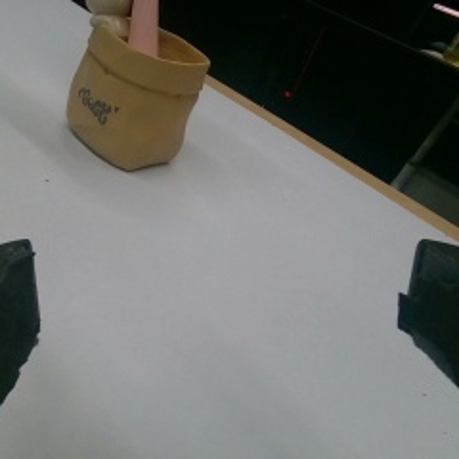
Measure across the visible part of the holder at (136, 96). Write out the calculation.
Physical size ≈ 8.1 cm
Edge pixels: (72, 77), (189, 114)
Apparent size = √((189 − 72)² + (114 − 77)²) = 123 px
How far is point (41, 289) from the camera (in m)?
0.177
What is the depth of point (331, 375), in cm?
19.3
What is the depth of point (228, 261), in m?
0.237
